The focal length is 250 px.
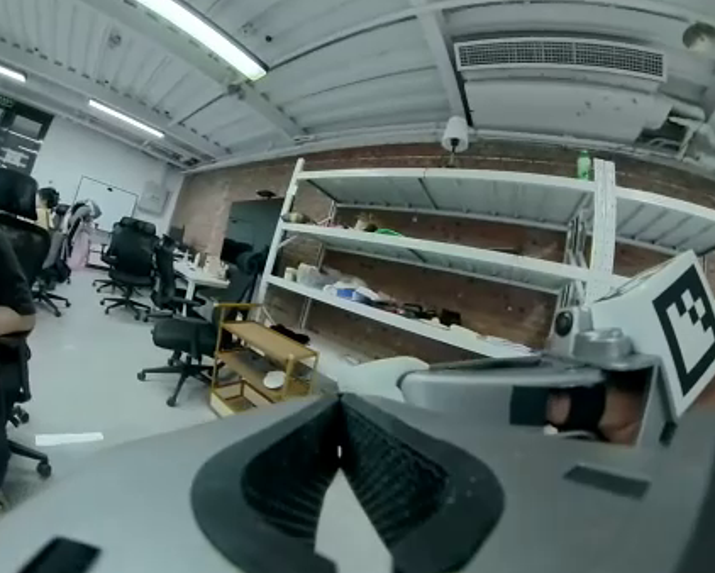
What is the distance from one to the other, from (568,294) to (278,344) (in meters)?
1.79

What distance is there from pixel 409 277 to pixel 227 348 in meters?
1.48

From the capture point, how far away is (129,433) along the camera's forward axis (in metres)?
1.02

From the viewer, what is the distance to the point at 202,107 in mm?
2651

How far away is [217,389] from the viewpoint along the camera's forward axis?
1.64 meters

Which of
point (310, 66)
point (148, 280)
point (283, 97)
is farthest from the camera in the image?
point (148, 280)

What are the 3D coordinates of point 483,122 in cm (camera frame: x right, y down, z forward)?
(99.5, -124.2, 166.8)

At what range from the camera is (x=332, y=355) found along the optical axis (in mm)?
1821

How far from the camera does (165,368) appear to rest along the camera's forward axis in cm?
161.8

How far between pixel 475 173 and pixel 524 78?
0.81 m

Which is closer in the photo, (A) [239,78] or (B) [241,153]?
(A) [239,78]

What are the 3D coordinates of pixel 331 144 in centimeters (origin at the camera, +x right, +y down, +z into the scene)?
(-27.3, -155.6, 256.6)

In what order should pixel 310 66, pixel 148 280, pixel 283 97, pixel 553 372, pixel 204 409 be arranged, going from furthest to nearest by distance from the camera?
1. pixel 148 280
2. pixel 283 97
3. pixel 310 66
4. pixel 204 409
5. pixel 553 372

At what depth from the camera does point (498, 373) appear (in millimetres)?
127

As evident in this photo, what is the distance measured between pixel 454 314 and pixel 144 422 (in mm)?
2038

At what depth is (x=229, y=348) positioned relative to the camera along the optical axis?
171.3cm

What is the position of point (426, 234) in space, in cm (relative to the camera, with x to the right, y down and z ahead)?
(55.3, -41.0, 200.3)

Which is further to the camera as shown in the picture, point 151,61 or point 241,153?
point 241,153

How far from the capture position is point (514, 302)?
5.386ft

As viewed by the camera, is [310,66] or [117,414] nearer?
[117,414]

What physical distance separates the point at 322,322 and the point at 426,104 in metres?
2.29

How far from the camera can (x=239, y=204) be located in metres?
2.59

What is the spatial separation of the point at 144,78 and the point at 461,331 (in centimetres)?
421.5
